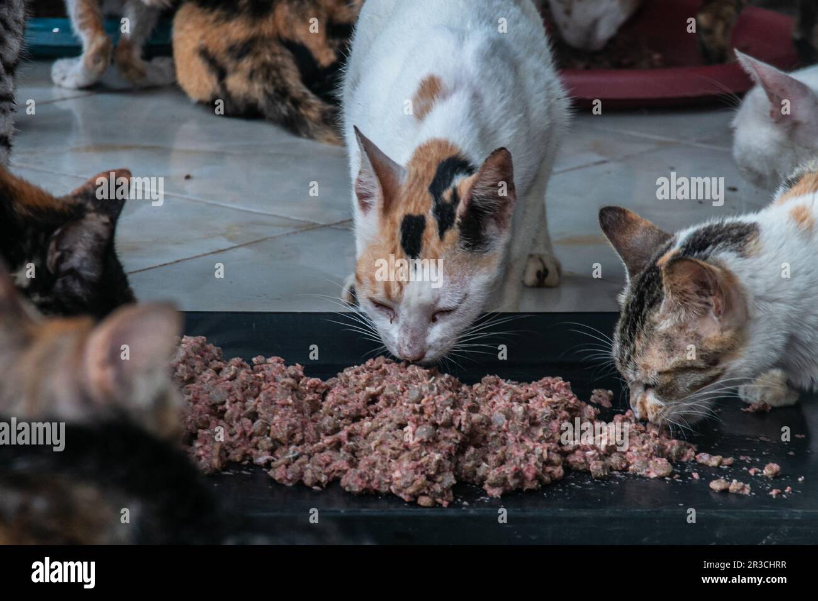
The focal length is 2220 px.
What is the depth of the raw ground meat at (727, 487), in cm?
125.2
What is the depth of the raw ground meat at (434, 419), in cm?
128.3
